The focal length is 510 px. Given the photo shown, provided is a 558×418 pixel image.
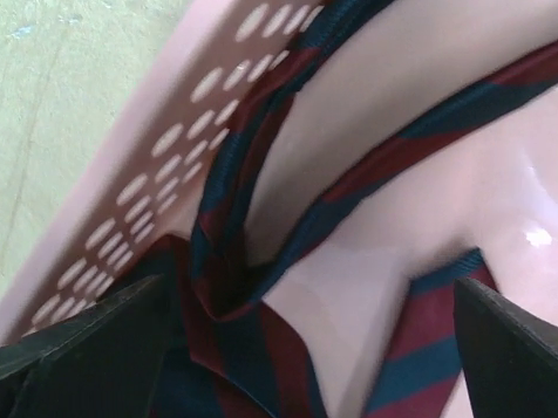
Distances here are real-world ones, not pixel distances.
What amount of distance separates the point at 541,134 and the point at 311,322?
0.109 metres

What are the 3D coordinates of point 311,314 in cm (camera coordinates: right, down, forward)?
(1.3, 4.1, 19.7)

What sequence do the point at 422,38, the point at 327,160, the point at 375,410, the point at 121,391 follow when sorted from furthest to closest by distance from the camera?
1. the point at 375,410
2. the point at 327,160
3. the point at 422,38
4. the point at 121,391

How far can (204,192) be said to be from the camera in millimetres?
170

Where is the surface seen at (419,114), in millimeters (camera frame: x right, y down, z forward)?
(44, -30, 156)

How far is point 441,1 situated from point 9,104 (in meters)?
0.157

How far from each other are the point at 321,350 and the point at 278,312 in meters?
0.024

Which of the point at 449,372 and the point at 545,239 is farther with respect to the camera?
the point at 449,372

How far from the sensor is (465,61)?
0.481 ft

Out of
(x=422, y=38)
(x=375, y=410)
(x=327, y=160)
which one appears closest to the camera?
(x=422, y=38)

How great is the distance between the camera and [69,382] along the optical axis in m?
0.096

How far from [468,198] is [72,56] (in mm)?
144

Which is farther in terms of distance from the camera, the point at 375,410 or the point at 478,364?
the point at 375,410

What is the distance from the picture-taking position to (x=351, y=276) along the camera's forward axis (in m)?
0.187

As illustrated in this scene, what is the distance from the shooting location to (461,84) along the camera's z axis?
150 mm

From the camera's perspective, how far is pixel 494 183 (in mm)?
159

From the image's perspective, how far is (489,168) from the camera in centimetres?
15.8

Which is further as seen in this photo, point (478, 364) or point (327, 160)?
point (327, 160)

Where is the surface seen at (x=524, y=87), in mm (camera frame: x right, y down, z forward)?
(72, -36, 140)

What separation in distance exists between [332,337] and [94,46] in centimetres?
13.7

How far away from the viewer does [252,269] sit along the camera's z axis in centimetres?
19.4

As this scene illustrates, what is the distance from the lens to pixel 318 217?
170 mm

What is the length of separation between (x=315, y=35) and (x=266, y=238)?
0.253 feet
